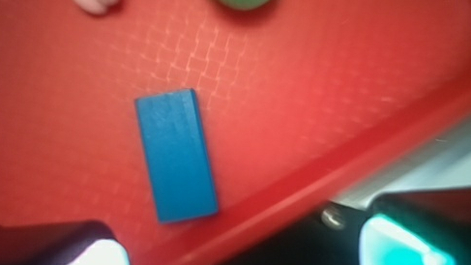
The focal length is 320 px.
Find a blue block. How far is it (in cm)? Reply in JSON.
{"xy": [169, 116], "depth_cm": 15.9}
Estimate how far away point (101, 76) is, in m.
0.173
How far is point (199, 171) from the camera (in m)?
0.159
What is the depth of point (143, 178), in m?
0.170
